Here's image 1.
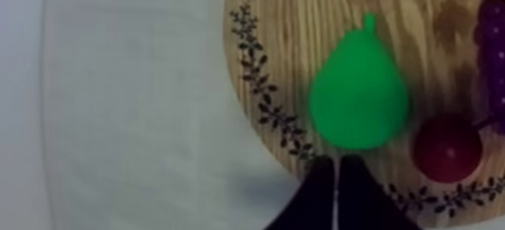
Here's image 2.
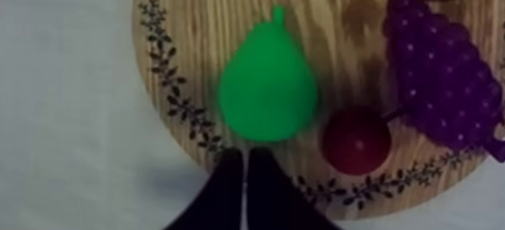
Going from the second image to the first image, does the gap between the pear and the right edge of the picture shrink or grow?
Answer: shrink
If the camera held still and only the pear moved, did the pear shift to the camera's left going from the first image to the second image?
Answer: yes
